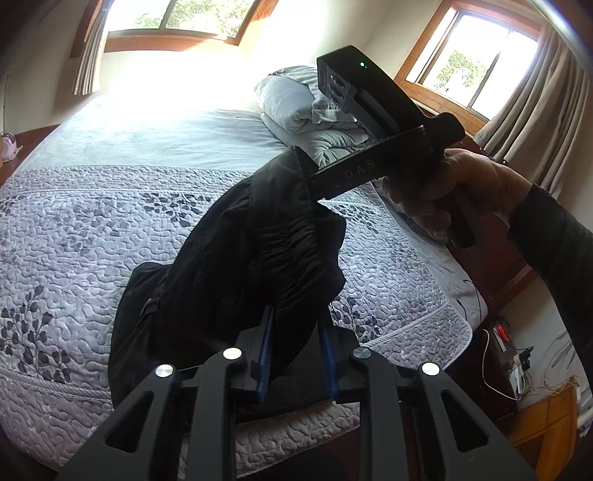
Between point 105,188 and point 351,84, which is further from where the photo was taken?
point 105,188

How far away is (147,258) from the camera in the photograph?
0.37 meters

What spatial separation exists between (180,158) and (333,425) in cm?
85.7

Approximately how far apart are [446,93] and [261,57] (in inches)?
61.41

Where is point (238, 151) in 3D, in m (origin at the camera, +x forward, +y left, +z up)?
(0.849, 0.235, 0.412)

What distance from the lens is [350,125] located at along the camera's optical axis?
3.309 feet

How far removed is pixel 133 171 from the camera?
527 millimetres

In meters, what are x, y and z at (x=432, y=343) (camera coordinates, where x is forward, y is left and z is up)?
(0.506, -0.374, -0.254)

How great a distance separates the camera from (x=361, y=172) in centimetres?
13.3

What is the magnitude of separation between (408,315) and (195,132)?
3.543 ft

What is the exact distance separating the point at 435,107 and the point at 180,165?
165.4 centimetres

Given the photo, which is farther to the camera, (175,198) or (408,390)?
(175,198)

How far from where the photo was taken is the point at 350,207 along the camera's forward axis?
0.82 metres

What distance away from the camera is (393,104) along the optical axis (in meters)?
0.12

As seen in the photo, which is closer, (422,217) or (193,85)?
(422,217)

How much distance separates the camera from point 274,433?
9.94 inches

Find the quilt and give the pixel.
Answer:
[93,222]

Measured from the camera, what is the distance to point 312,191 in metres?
0.15
